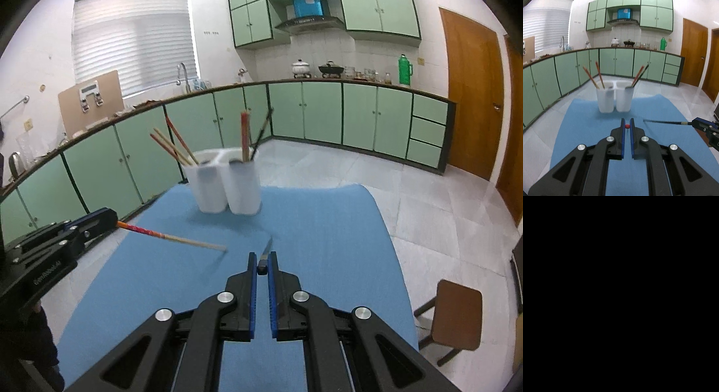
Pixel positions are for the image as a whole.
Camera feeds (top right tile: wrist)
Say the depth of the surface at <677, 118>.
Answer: 37.7 cm
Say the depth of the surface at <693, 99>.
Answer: 152.0 cm
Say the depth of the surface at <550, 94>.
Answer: 115.6 cm
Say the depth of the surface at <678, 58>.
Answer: 167.2 cm
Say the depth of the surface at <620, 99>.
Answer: 37.7 cm
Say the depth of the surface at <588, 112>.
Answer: 40.9 cm
